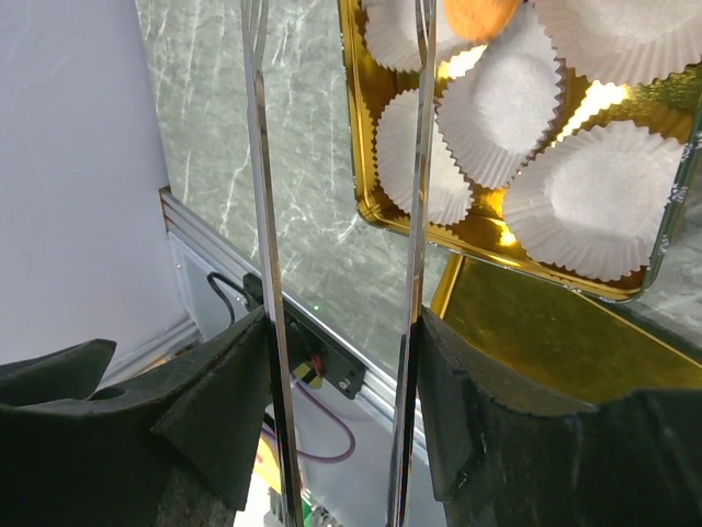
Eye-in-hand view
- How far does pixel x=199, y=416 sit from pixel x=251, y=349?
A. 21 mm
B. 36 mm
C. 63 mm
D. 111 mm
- B
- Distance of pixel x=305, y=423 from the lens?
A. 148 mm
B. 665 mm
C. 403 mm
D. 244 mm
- B
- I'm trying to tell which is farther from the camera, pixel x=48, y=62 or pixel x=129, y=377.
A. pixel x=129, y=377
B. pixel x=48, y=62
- A
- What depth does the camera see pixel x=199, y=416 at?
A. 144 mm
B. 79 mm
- B
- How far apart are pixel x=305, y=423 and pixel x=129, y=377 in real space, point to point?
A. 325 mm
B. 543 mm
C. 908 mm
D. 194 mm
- A
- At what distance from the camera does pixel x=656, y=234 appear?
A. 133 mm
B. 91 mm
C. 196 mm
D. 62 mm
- C
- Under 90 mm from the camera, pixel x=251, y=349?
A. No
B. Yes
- A
